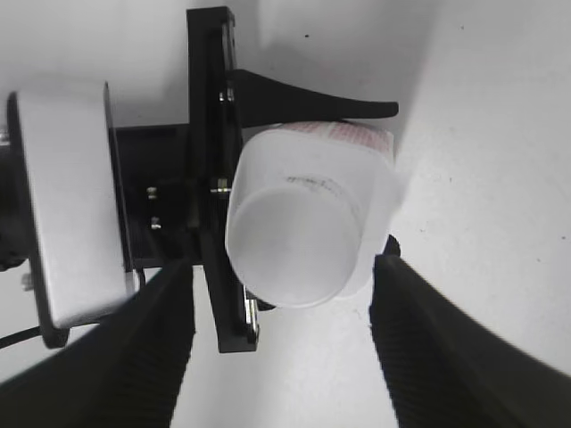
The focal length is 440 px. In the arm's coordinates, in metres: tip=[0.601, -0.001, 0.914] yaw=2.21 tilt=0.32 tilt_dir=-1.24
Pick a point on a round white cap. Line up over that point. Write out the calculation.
Round white cap: at (291, 245)
Going straight down, the gripper lands at: (290, 277)
Error right in the picture ≈ -0.001 m
Error up in the picture ≈ 0.009 m
Picture right, in the arm's axes = (cos(yaw), sin(yaw)) = (cos(2.21), sin(2.21)) = (-0.597, 0.803)
Picture up, in the arm's axes = (-sin(yaw), cos(yaw)) = (-0.803, -0.597)
Move = error right × picture right + error up × picture up = -0.001 × (-0.597, 0.803) + 0.009 × (-0.803, -0.597) = (-0.007, -0.006) m
New position = tip + move = (0.601, -0.001) + (-0.007, -0.006) = (0.594, -0.007) m
Distance to move = √((-0.007)² + (-0.006)²) = 0.009 m
Lined up before moving (within 0.02 m)? 0.009 < 0.02, so yes
